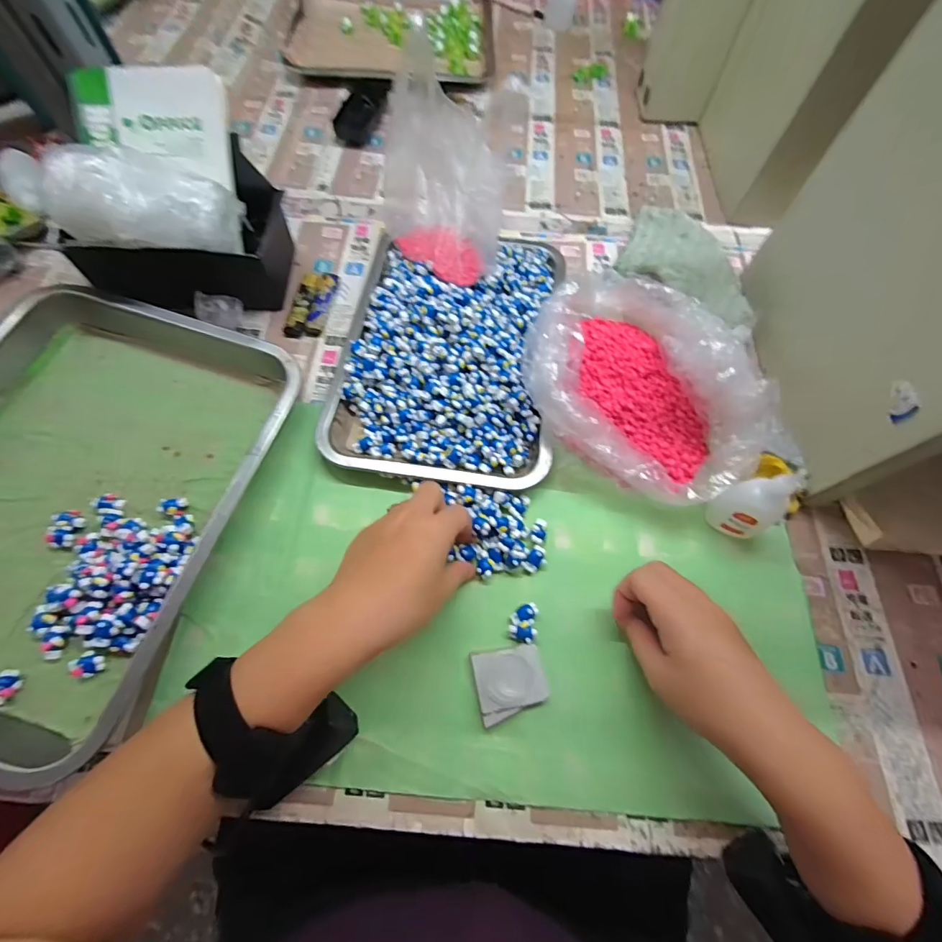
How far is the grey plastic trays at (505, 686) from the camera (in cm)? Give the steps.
Endpoints: (479, 652), (494, 726)
Actual span ≈ 5.5 cm
Span in the image = √((494 - 479)² + (726 - 652)²) = 76 px
Focal length ≈ 440 px
Depth = focal length × actual span / span in the image = 440 × 5.5 / 76 = 31.8 cm
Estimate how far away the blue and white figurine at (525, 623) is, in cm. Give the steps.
Endpoints: (523, 603), (523, 644)
Actual span ≈ 3.1 cm
Span in the image = 644 - 603 = 41 px
Depth = focal length × actual span / span in the image = 440 × 3.1 / 41 = 33.3 cm
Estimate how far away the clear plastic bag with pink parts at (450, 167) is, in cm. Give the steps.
Endpoints: (421, 22), (408, 258)
Actual span ≈ 23.3 cm
Span in the image = √((421 - 408)² + (258 - 22)²) = 236 px
Depth = focal length × actual span / span in the image = 440 × 23.3 / 236 = 43.4 cm
